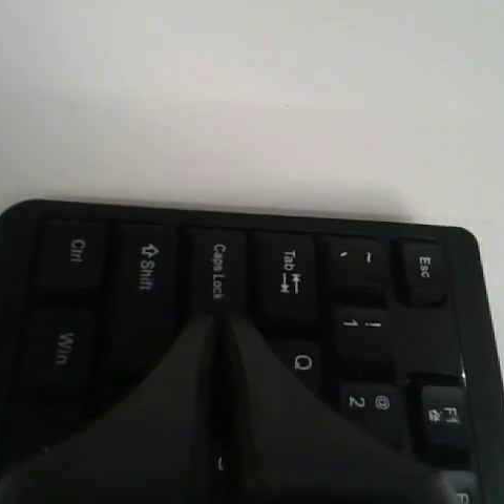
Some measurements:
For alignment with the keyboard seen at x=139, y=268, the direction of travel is left.
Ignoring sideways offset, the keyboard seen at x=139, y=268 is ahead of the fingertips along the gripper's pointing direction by 24 mm.
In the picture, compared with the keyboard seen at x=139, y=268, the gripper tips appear lower.
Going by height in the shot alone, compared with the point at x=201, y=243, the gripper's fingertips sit lower.
